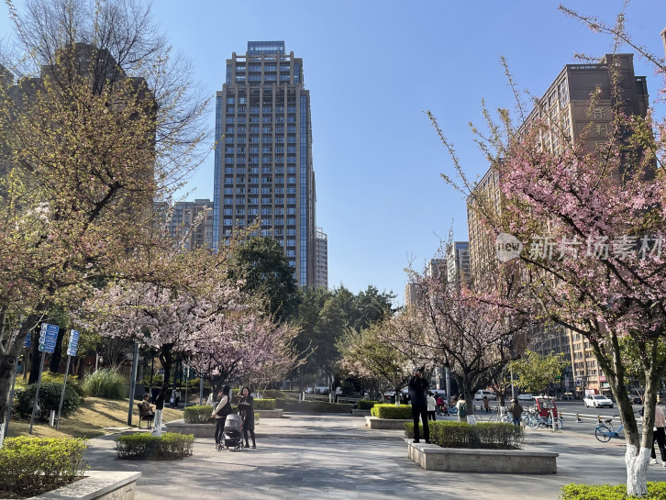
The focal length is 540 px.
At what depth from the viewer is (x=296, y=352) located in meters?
65.9

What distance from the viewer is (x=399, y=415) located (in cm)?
2485

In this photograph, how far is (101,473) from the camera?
789cm

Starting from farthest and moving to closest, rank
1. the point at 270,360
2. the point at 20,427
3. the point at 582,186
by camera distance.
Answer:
the point at 270,360
the point at 20,427
the point at 582,186

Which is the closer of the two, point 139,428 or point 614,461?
point 614,461

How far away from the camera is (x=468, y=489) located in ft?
31.5

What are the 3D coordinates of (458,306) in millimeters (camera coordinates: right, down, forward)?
(4056, 1843, 17440)

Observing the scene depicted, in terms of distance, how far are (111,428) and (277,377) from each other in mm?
28627

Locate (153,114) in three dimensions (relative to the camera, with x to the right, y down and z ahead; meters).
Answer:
(-3.75, -2.84, 11.23)

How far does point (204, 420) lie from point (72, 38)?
14.1m

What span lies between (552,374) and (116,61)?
28.5 meters

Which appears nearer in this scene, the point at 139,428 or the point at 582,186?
the point at 582,186

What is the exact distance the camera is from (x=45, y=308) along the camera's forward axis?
8.99 m

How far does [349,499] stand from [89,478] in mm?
3899

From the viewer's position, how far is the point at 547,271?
24.0 ft

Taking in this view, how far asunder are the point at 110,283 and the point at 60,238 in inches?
132

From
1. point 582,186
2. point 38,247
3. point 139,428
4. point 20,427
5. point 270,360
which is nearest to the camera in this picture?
point 582,186

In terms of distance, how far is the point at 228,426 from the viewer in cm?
1553

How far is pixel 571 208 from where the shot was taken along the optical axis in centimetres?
660

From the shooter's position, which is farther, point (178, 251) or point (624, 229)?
point (178, 251)

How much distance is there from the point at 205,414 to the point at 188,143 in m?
12.0

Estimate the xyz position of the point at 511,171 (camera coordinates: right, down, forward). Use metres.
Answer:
(2.36, -1.04, 7.11)

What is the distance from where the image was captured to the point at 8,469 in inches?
255
